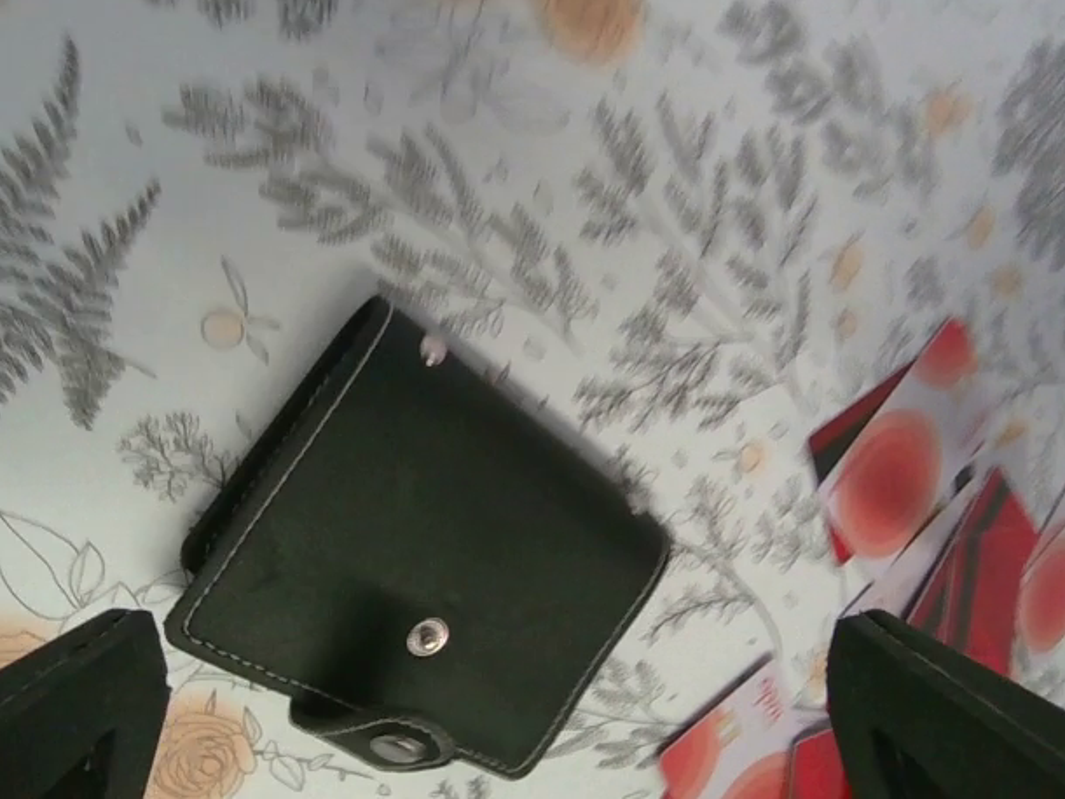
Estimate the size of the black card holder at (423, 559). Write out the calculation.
True size ≈ 8.4 cm
Edges: (307, 730), (525, 416)
Size in pixels = √((525 - 307)² + (730 - 416)²) = 382 px
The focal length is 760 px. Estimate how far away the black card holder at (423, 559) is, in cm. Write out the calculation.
Depth = focal length × true size / size in pixels = 760 × 8.4 / 382 = 16.7 cm
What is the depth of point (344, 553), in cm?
16.1
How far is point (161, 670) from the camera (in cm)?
9.5
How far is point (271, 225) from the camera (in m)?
0.158
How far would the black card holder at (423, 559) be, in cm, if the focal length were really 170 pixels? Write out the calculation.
Depth = focal length × true size / size in pixels = 170 × 8.4 / 382 = 3.7 cm
